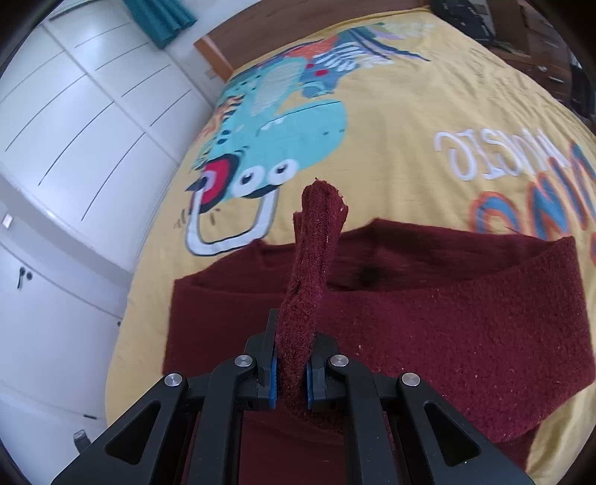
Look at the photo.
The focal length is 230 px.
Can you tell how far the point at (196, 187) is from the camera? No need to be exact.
0.57 metres
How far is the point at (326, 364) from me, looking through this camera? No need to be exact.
0.08 metres
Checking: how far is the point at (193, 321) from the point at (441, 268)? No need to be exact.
0.32 metres
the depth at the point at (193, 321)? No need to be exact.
0.30 metres
